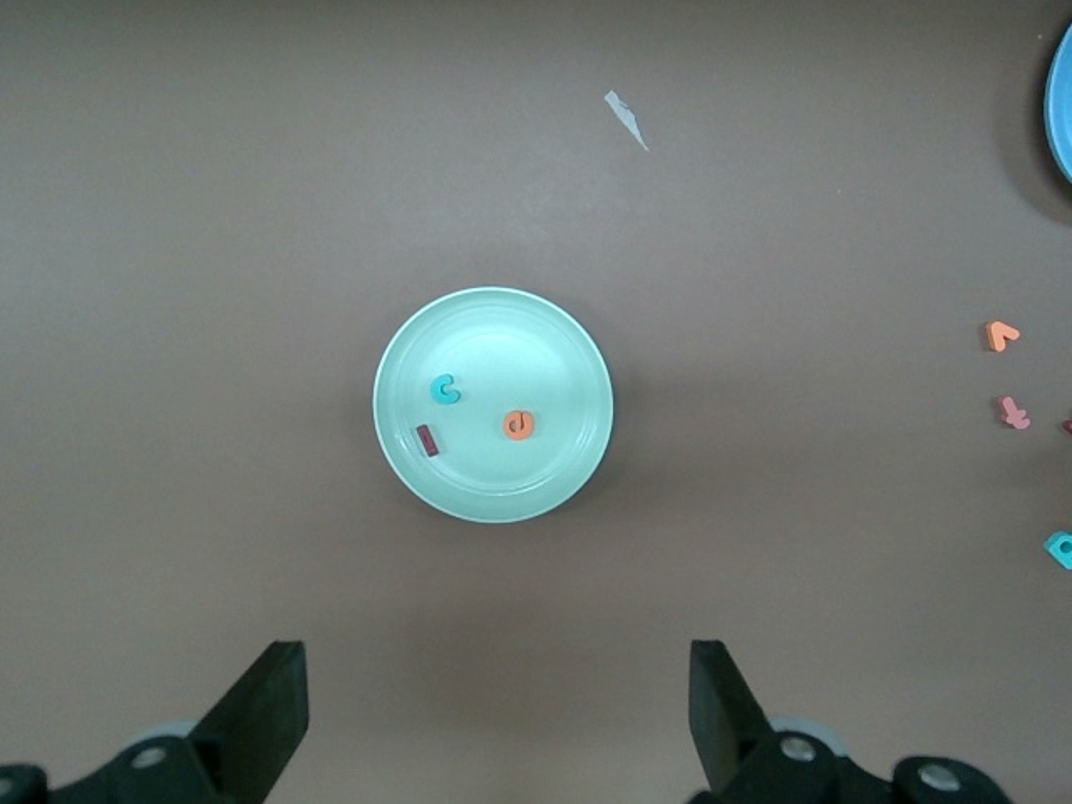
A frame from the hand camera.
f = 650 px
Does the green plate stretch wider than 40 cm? nope
